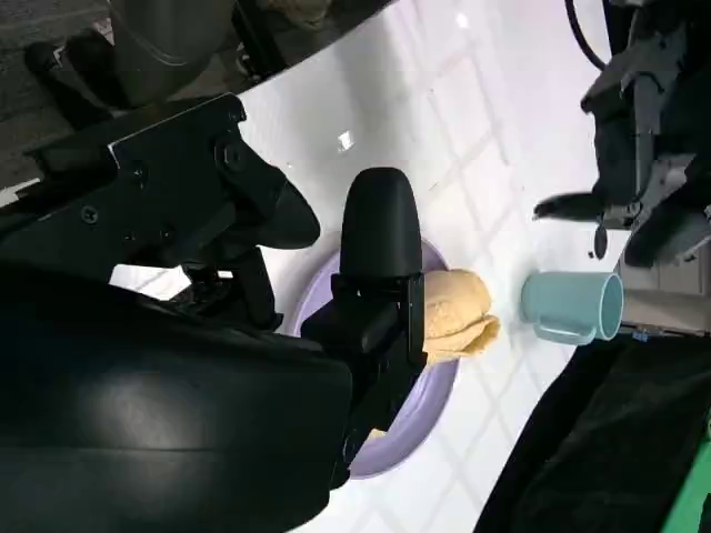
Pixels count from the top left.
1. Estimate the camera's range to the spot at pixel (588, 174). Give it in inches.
approximately 24.9 inches
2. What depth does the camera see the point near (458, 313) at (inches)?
approximately 14.2 inches
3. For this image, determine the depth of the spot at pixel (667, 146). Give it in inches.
approximately 8.5 inches
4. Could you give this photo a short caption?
Black robot grippers work over a white table with a purple dish and a light blue mug.
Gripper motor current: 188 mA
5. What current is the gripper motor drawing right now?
The gripper motor is drawing 188 mA.
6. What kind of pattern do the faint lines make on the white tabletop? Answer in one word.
Grid
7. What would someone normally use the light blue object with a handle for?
Holding drinks
